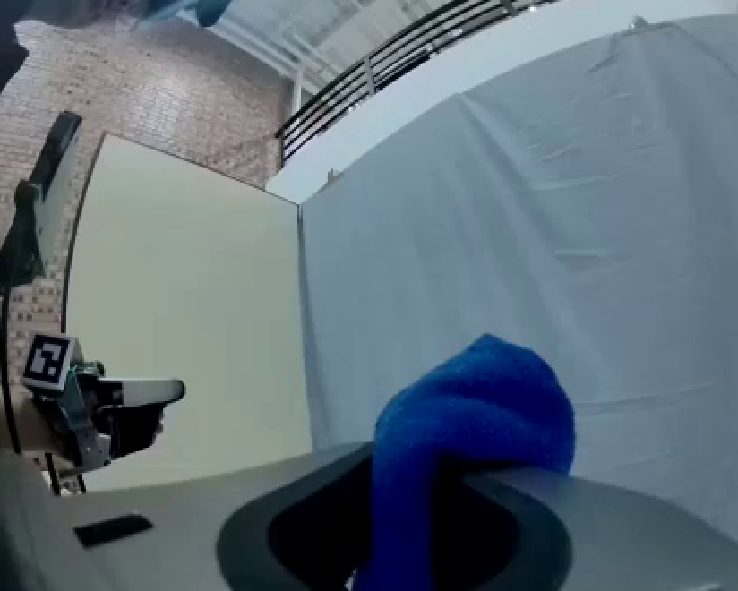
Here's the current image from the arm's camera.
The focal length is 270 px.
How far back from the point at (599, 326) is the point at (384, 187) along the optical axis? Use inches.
17.3
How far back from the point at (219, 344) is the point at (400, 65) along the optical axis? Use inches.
37.1
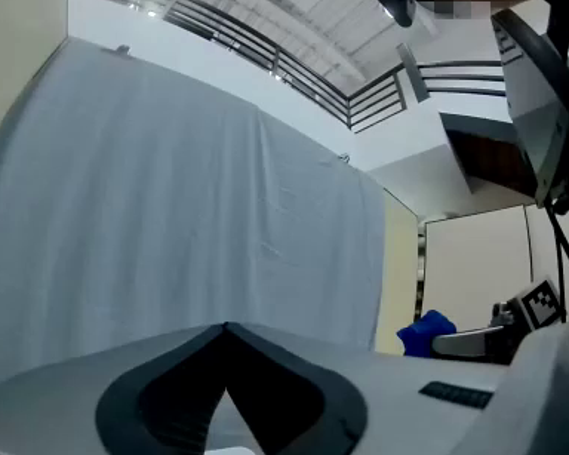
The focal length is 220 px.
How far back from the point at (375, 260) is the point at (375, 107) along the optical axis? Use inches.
55.6
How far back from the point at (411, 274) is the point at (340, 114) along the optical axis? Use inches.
42.0
